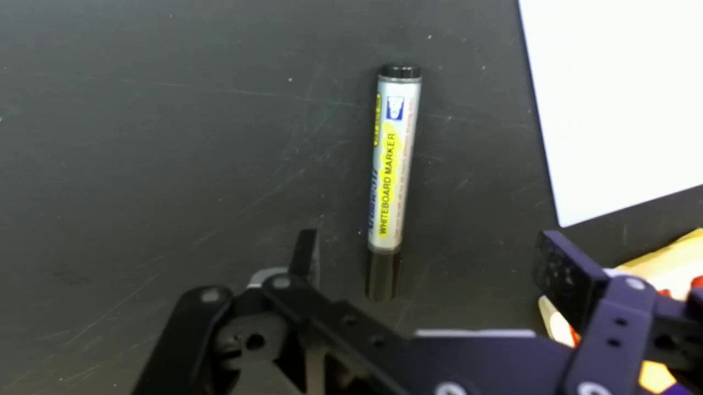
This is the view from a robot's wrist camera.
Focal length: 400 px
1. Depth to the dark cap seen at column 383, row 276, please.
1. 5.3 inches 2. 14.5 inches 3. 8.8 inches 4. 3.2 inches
3
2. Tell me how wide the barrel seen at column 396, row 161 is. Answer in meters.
0.018 meters.
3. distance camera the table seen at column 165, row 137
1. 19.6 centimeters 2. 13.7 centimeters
1
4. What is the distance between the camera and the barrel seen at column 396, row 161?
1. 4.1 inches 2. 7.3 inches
2
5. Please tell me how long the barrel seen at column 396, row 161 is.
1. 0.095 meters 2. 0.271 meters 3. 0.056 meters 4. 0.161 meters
1
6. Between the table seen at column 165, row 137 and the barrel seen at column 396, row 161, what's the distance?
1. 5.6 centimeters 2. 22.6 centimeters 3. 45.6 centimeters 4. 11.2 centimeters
4
